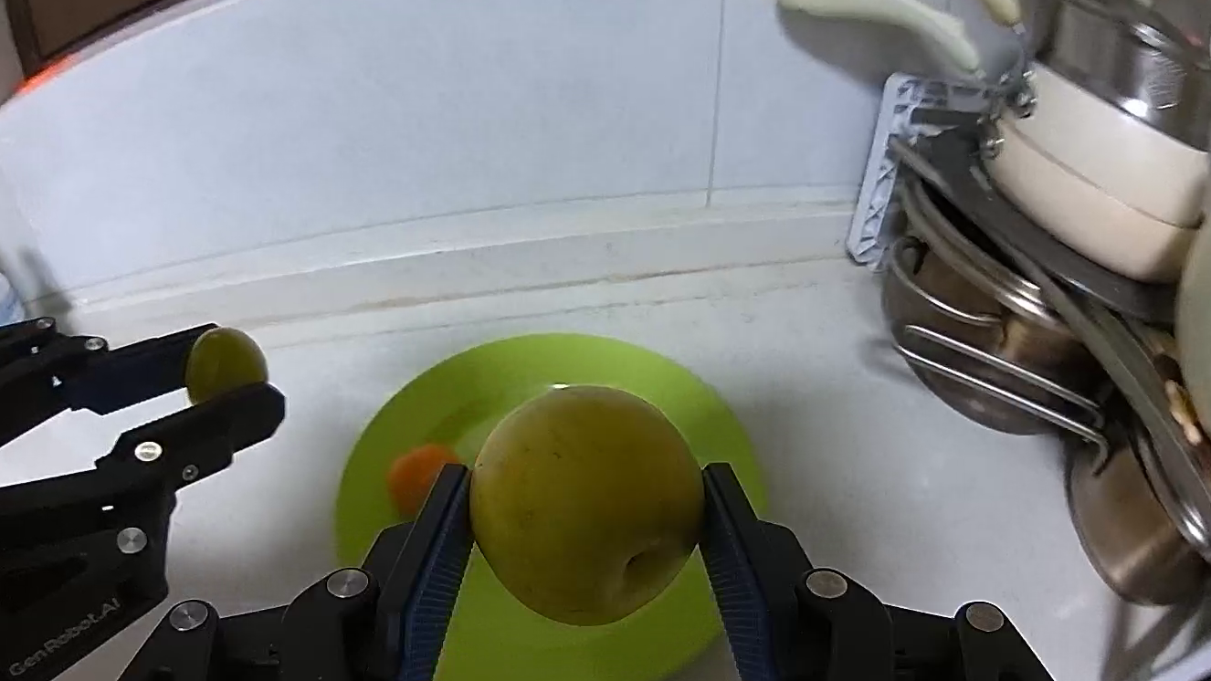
How much distance separates the camera from the lime green plate located at [503, 654]? Measure in inches. A rough figure will do.
About 8 in.
The yellow-green fruit located at [584, 485] less wide than 0.8 in?
No.
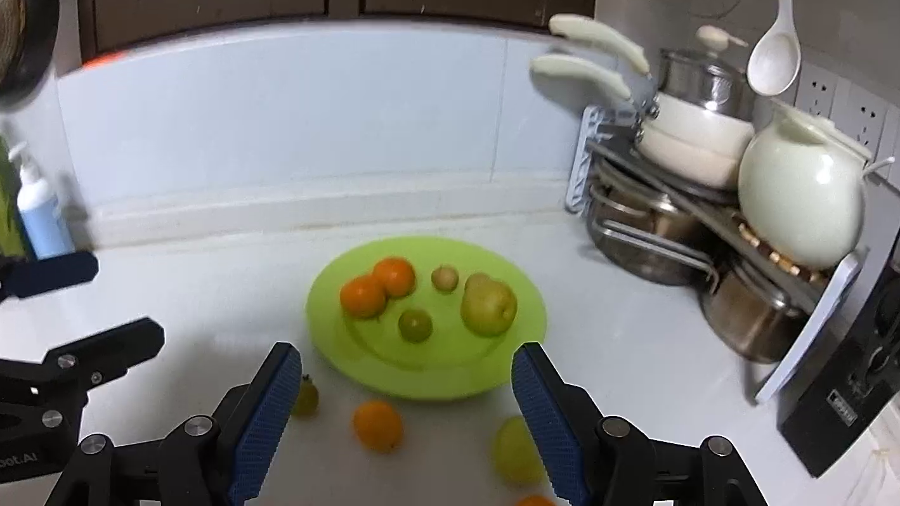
How much distance separates the camera from the green tomato located at [519, 465]? Measure in inches. A rough figure will do.
About 8 in.
The green plate located at [455, 362] less wide than 4 in?
No.
